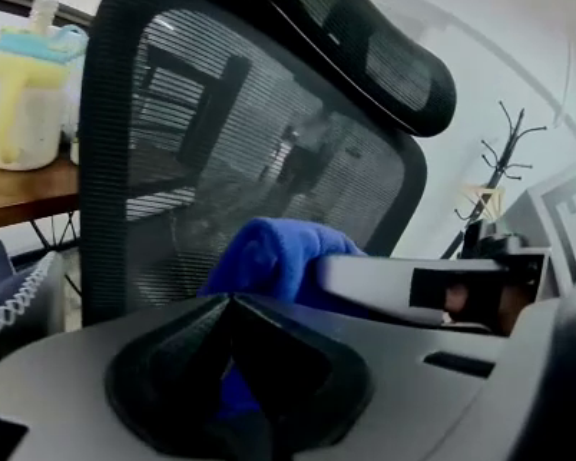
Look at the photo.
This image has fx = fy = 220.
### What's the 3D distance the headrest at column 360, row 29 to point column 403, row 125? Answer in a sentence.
Going straight from the headrest at column 360, row 29 to point column 403, row 125 covers 149 mm.

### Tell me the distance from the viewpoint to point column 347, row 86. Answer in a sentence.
Point column 347, row 86 has a depth from the camera of 231 mm.

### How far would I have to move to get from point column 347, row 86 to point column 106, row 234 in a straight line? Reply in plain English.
Straight-line distance, point column 347, row 86 to point column 106, row 234: 300 mm.

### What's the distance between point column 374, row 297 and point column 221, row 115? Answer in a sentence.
In the real scene, point column 374, row 297 and point column 221, row 115 are separated by 176 mm, point to point.

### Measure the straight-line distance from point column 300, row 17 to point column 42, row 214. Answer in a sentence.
Measured in 3D, the distance from point column 300, row 17 to point column 42, row 214 is 345 mm.

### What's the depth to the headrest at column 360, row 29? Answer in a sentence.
The headrest at column 360, row 29 sits 201 mm from the camera.

